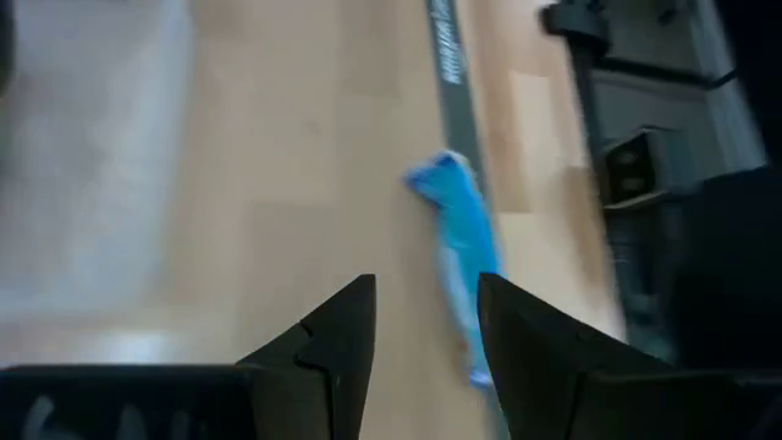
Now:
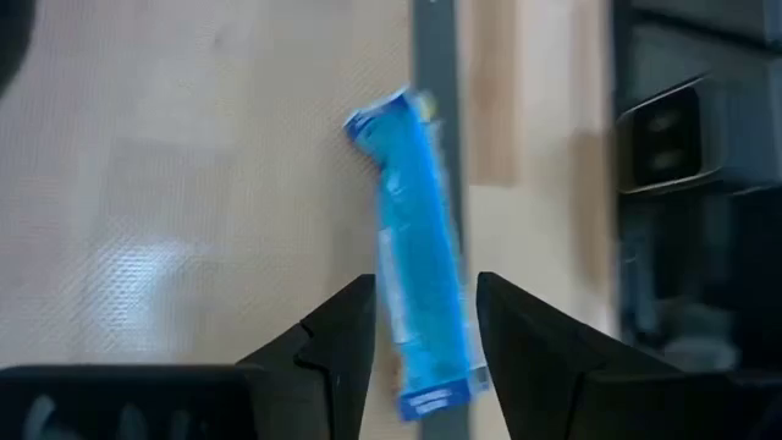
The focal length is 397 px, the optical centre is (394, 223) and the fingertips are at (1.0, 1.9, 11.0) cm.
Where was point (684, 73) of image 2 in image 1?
[638, 116]
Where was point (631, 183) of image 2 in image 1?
[610, 201]
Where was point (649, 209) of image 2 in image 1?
[626, 220]
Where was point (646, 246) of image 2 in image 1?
[627, 249]
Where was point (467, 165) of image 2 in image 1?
[494, 200]
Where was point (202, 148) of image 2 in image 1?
[308, 202]
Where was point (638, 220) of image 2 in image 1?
[619, 230]
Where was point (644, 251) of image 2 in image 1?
[626, 252]
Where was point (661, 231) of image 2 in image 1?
[637, 236]
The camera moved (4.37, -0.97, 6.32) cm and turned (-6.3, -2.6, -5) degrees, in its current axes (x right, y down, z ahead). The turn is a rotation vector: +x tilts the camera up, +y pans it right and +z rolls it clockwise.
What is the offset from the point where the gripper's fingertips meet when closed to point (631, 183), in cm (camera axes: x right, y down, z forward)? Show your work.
In image 1: (610, 201)
Lens distortion: small
With the camera's turn undone = (610, 201) rotated by (6.3, 2.6, 5) degrees = (639, 176)
Parallax in x = 639 - 631 = 8 px, too small to triangulate
Depth ≈ 20.0 cm
Right of the camera ≈ 12.1 cm
Down from the camera ≈ -2.0 cm
From the fingertips = (right, down, depth) - fingertips = (12.1, -2.0, 20.0) - (1.0, 1.9, 11.0) = (11.1, -3.9, 9.0) cm
Between the fingers? no
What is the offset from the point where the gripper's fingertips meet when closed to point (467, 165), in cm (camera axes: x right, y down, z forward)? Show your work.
In image 1: (494, 200)
Lens distortion: small
With the camera's turn undone = (494, 200) rotated by (6.3, 2.6, 5) degrees = (518, 165)
Parallax in x = 518 - 467 = 51 px
Pixels from centre = 518 - 394 = 124 px
Depth = (focal length × move right - pixels from centre × move ahead) / parallax = (397 × 4.37 - 124 × 6.32) / 51 = (1734.89 - 783.68) / 51 = 951.21 / 51 = 18.7 cm
Right of the camera = (x - centre x) × depth / focal length = (467 - 394) × 18.7 / 397 = 3.4 cm
Down from the camera = (y - centre y) × depth / focal length = (165 - 223) × 18.7 / 397 = -2.7 cm
From the fingertips = (right, down, depth) - fingertips = (3.4, -2.7, 18.7) - (1.0, 1.9, 11.0) = (2.4, -4.6, 7.7) cm
Between the fingers? no
